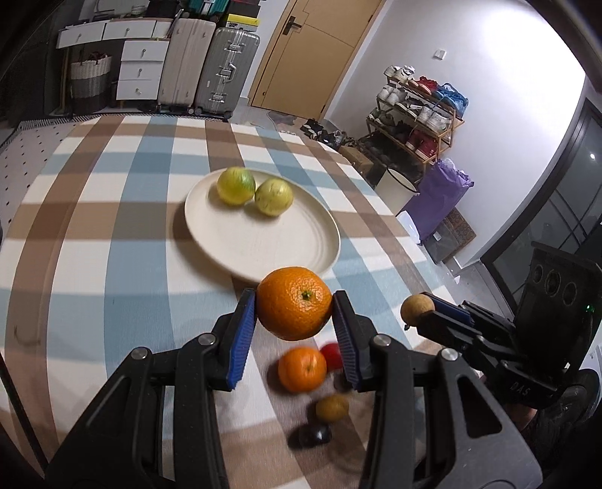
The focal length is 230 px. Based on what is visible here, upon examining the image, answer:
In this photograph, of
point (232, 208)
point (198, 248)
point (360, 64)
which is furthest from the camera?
point (360, 64)

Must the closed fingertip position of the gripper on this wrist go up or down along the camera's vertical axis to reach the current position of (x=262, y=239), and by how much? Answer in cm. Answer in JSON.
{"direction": "up", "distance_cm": 3.0}

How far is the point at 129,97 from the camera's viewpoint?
4.097 feet

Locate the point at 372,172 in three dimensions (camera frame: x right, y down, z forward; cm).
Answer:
(62.2, -50.7, 173.4)

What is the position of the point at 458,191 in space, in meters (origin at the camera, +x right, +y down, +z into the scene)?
(1.030, -0.275, 1.168)

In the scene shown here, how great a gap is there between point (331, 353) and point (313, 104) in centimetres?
290.9

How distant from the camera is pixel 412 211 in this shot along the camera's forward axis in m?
1.438

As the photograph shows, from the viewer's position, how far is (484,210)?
1.201m

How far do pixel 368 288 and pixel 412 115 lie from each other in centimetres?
156.6

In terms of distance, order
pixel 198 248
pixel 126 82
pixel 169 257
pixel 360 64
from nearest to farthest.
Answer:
pixel 169 257 < pixel 198 248 < pixel 126 82 < pixel 360 64

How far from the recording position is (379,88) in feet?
6.459

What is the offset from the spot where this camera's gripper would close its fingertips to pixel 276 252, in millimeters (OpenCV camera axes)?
(-22, -14, 152)

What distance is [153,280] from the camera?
19.5 centimetres

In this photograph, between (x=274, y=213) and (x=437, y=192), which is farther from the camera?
(x=437, y=192)

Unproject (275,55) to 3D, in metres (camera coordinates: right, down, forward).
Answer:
(-0.201, -1.883, 1.874)

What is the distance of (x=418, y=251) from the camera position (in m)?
0.444

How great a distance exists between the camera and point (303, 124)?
218.1 centimetres

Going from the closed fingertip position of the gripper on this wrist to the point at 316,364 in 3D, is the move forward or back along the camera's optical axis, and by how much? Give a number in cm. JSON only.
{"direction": "forward", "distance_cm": 4.0}

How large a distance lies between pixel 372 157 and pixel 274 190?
65.80 inches

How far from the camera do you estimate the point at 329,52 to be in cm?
200.5

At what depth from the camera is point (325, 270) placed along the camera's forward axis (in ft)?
0.861

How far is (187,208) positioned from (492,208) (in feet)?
5.707

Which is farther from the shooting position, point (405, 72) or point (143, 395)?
point (405, 72)

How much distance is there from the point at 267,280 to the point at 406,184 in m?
1.504

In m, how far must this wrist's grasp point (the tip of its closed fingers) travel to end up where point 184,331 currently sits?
0.118

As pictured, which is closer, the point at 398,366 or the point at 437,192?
the point at 398,366

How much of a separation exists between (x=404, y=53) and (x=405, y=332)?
2561 mm
